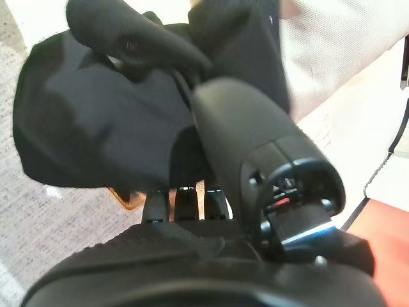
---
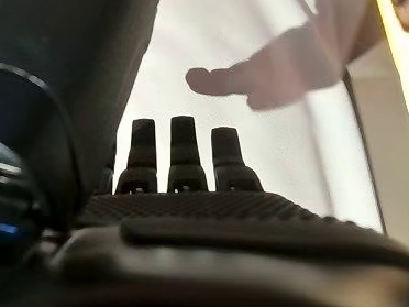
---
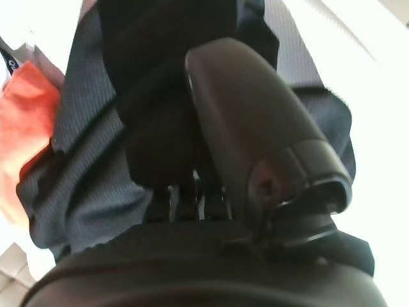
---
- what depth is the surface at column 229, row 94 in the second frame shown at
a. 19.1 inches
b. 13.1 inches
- b.
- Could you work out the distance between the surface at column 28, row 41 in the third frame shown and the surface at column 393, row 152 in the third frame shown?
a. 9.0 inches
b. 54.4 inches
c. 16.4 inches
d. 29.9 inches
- c.
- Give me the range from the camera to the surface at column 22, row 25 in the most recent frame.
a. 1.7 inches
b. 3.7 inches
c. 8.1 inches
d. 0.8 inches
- c.
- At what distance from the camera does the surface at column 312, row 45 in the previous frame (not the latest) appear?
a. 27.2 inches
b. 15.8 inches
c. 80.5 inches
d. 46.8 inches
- b.
